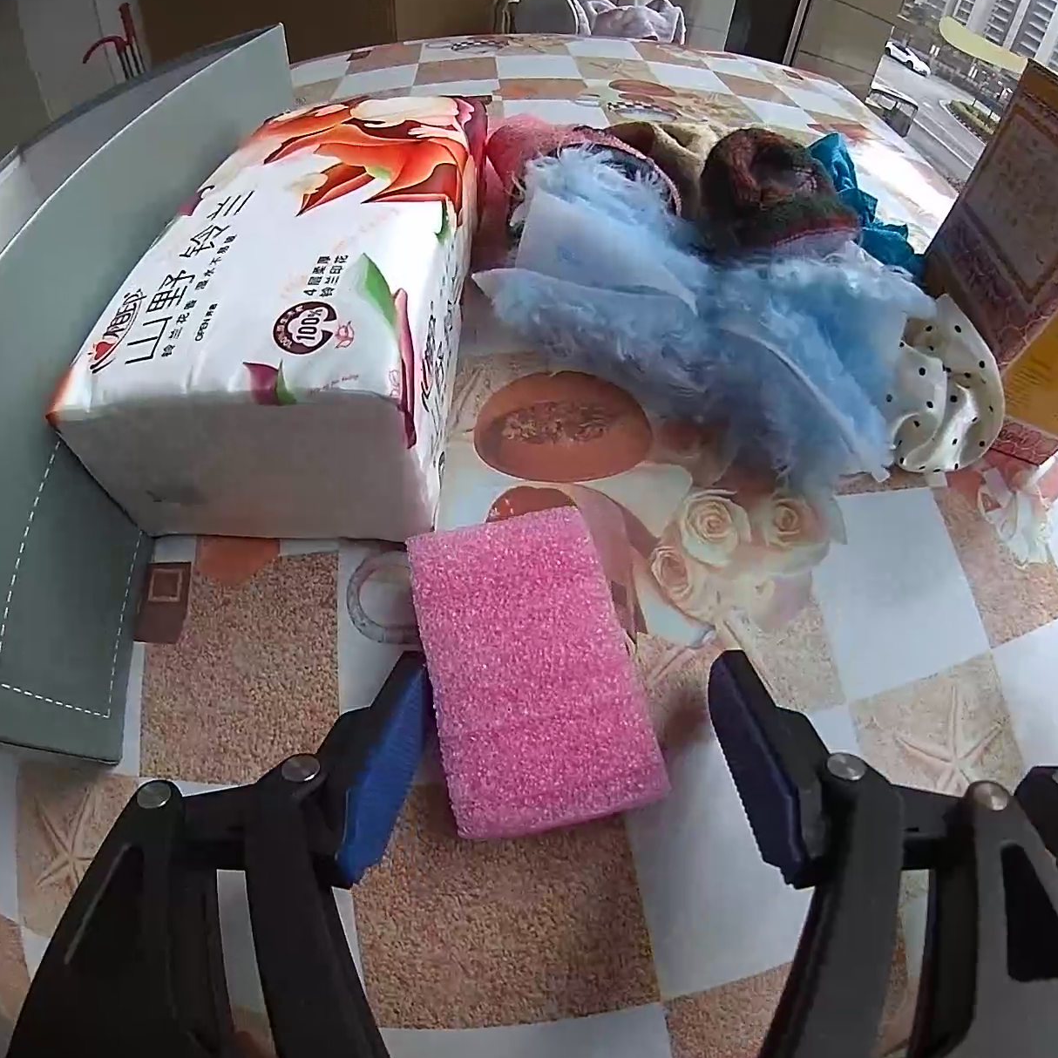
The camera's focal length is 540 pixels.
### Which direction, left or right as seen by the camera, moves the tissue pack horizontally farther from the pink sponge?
Left

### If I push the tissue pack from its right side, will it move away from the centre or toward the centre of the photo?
Away from the centre

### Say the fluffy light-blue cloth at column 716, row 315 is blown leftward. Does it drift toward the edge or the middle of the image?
The middle

